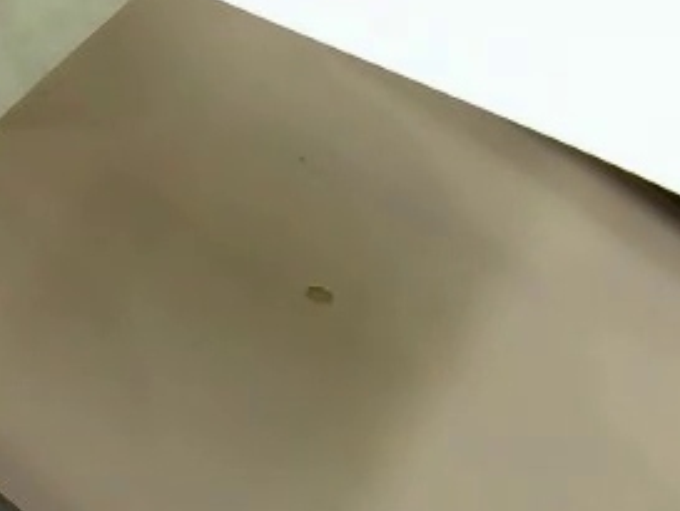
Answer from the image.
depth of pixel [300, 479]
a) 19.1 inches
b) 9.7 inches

a

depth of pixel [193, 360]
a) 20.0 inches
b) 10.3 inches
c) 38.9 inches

a

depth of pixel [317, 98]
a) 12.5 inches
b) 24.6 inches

b

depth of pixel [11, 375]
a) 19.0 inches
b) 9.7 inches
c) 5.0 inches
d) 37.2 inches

a

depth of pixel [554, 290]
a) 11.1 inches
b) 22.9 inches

b

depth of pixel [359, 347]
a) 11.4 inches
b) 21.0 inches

b

